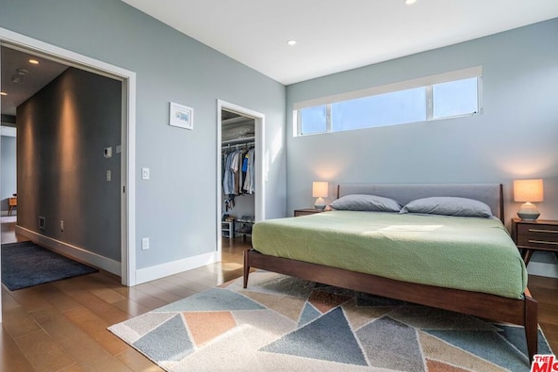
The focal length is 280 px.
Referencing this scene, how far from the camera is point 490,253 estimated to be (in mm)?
1594

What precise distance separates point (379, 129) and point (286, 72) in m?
1.67

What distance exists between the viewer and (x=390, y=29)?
10.4 feet

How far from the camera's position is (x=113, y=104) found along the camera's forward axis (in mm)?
3123

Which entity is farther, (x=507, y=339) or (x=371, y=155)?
(x=371, y=155)

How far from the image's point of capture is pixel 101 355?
5.11 ft

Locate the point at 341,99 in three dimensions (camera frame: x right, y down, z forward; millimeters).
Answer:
(971, -1348, 4400)

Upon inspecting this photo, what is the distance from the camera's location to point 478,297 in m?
1.63

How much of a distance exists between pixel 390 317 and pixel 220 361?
1.24m

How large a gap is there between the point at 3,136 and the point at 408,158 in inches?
436

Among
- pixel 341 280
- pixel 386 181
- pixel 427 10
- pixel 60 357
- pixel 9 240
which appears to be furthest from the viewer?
pixel 9 240

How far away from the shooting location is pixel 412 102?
3.89m

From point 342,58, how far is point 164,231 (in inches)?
126

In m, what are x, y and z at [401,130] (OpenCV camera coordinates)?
(1.68, -0.77, 3.91)

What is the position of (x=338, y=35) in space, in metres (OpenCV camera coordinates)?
(0.69, -1.75, 3.28)

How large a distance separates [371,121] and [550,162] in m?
2.03

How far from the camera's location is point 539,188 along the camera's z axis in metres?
2.88

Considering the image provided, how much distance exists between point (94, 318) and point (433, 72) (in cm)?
444

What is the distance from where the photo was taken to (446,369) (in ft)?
4.79

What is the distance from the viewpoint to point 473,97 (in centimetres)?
351

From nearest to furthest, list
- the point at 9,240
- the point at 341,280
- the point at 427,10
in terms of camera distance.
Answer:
the point at 341,280
the point at 427,10
the point at 9,240

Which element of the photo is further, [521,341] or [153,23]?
[153,23]

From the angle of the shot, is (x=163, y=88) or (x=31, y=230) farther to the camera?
(x=31, y=230)
